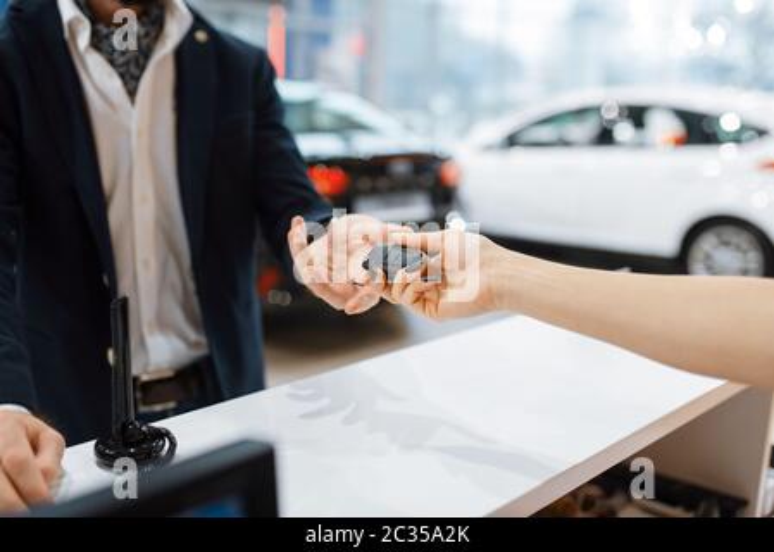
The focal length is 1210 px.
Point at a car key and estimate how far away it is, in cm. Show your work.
Position in the image: (395, 261)
Edge pixels: (362, 264), (428, 259)
Apparent size = √((428 - 362)² + (264 - 259)²) = 66 px
Physical size ≈ 9.5 cm
Distance = focal length · physical size / apparent size = 1210 · 9.5 / 66 = 174.2 cm
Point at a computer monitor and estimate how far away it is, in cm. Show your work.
Position in the image: (190, 489)
Edge pixels: (30, 514), (274, 475)
Apparent size = √((274 - 30)² + (514 - 475)²) = 247 px
Physical size ≈ 21.2 cm
Distance = focal length · physical size / apparent size = 1210 · 21.2 / 247 = 103.9 cm
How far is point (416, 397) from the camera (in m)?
1.747
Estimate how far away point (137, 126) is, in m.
2.004
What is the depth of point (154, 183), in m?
2.044
